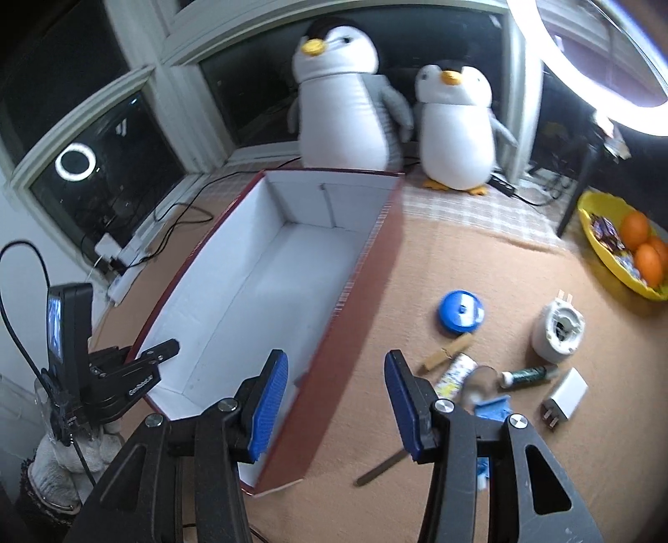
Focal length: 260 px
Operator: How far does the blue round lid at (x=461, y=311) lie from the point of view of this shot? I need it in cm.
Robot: 24.8 cm
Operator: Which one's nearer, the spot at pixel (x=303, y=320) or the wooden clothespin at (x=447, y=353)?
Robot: the wooden clothespin at (x=447, y=353)
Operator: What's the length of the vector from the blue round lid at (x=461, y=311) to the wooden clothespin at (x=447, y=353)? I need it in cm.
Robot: 4.9 cm
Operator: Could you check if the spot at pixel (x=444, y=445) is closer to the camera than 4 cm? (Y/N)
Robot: N
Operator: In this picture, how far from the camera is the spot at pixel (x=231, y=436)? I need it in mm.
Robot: 66 mm
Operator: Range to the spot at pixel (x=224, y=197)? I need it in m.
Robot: 0.502 m
